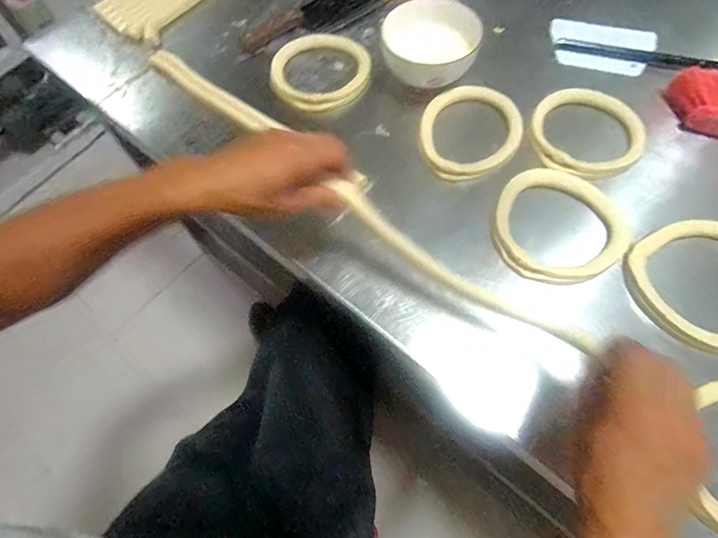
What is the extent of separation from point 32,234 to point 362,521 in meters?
0.519

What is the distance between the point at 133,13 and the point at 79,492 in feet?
4.436

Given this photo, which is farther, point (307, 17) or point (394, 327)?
point (307, 17)

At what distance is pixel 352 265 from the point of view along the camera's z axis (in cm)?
51.6

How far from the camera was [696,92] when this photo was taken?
23.08 inches

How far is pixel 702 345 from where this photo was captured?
1.542 ft

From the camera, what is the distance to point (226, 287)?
4.899 ft

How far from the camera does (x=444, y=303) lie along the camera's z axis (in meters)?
0.497

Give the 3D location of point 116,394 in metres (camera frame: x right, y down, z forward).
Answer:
(-0.816, 0.424, 1.396)

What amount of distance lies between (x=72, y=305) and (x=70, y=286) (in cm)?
118.6

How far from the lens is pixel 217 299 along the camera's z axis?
4.890 ft

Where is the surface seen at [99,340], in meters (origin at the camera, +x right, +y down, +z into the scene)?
(-0.872, 0.241, 1.395)

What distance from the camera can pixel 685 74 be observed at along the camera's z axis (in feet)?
1.996

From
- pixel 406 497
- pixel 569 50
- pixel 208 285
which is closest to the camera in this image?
pixel 569 50

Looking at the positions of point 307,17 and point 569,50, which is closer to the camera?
point 569,50

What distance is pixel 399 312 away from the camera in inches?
19.31

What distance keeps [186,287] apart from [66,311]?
380mm

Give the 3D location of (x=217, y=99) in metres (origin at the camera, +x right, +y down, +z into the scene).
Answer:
(-0.224, -0.269, 0.664)

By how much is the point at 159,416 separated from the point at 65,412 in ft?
0.939

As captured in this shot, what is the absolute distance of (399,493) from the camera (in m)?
1.294

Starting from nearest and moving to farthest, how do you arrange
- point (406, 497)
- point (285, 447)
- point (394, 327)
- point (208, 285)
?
point (394, 327)
point (285, 447)
point (406, 497)
point (208, 285)

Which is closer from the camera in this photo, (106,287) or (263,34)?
(263,34)

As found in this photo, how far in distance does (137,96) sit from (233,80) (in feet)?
0.520
